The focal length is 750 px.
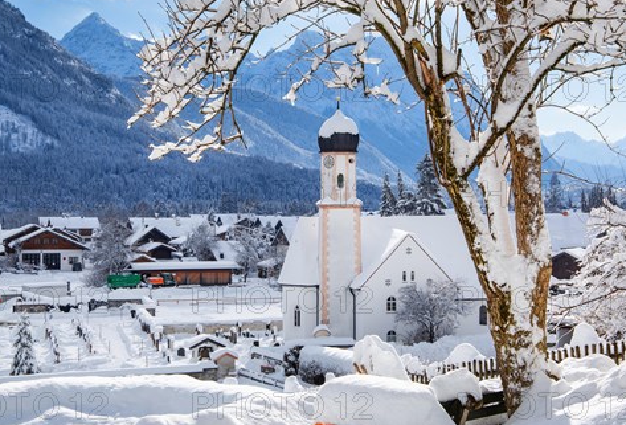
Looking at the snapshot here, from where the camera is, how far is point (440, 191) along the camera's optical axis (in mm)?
61279

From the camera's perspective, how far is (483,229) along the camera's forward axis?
251 inches

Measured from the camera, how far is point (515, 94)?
6566 millimetres

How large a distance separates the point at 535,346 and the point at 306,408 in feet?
10.9

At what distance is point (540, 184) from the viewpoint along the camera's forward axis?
21.7 ft

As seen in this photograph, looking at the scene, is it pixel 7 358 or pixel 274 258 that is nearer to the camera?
pixel 7 358

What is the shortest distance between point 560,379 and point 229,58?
394cm

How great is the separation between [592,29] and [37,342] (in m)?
36.2

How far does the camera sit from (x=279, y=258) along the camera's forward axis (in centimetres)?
7824

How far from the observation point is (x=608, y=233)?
1595cm

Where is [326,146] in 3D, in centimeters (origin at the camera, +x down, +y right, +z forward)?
(-340, 68, 3856)

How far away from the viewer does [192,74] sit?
6057mm

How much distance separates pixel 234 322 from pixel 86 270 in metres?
38.6

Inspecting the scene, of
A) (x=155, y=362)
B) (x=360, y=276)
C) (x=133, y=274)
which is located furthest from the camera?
(x=133, y=274)

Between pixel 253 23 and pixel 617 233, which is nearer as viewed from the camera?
pixel 253 23

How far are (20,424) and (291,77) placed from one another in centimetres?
557

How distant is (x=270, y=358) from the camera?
3209 centimetres

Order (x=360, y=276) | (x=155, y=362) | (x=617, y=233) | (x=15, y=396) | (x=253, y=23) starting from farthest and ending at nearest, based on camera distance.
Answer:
1. (x=360, y=276)
2. (x=155, y=362)
3. (x=617, y=233)
4. (x=15, y=396)
5. (x=253, y=23)

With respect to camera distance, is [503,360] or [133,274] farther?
[133,274]

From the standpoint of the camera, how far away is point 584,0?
5473 mm

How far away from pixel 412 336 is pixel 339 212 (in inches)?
282

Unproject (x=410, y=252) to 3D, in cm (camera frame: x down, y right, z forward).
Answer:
(198, 488, 3709)

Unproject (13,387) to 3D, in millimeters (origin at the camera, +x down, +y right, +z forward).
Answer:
(2391, -4094, 10197)
